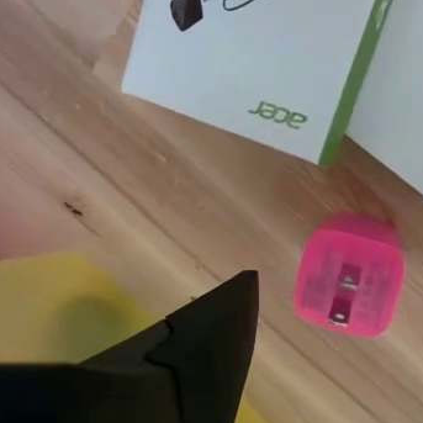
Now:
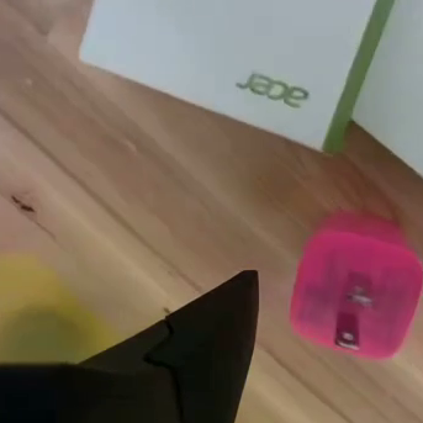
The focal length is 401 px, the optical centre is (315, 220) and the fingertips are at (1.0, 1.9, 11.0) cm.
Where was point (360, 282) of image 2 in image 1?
[352, 272]
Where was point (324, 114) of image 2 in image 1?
[320, 134]
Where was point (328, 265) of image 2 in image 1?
[325, 259]
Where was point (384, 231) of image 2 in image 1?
[373, 230]
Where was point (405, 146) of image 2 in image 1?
[392, 158]
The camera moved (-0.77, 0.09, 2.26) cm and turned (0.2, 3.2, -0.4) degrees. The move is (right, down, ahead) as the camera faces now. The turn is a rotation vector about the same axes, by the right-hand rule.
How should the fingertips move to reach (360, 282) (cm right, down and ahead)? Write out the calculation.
Match in image 1: (352, 272)
Lens distortion: small
Without the rotation = (352, 272) rotated by (-0.2, -3.2, 0.4) degrees = (329, 273)
Disparity in x = 329 - 360 = -31 px
Pixels from centre = 329 - 315 = 14 px
Depth = (focal length × move right - pixels from centre × move ahead) / disparity = (401 × (-0.77) - 14 × 2.26) / (-31) = (-308.77 - 31.64) / (-31) = -340.41 / (-31) = 11.0 cm
Right of the camera = (x - centre x) × depth / focal length = (360 - 315) × 11.0 / 401 = 1.2 cm
Down from the camera = (y - centre y) × depth / focal length = (282 - 220) × 11.0 / 401 = 1.7 cm
From the fingertips = (right, down, depth) - fingertips = (1.2, 1.7, 11.0) - (1.0, 1.9, 11.0) = (0.2, -0.2, 0.0) cm
Between the fingers? yes
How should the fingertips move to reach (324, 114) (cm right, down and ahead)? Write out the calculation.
Match in image 1: (320, 134)
Lens distortion: small
Without the rotation = (320, 134) rotated by (-0.2, -3.2, 0.4) degrees = (298, 135)
Disparity in x = 298 - 324 = -26 px
Pixels from centre = 298 - 315 = -17 px
Depth = (focal length × move right - pixels from centre × move ahead) / disparity = (401 × (-0.77) - (-17) × 2.26) / (-26) = (-308.77 - (-38.42)) / (-26) = -270.35 / (-26) = 10.4 cm
Right of the camera = (x - centre x) × depth / focal length = (324 - 315) × 10.4 / 401 = 0.2 cm
Down from the camera = (y - centre y) × depth / focal length = (114 - 220) × 10.4 / 401 = -2.7 cm
From the fingertips = (right, down, depth) - fingertips = (0.2, -2.7, 10.4) - (1.0, 1.9, 11.0) = (-0.8, -4.6, -0.6) cm
Between the fingers? no
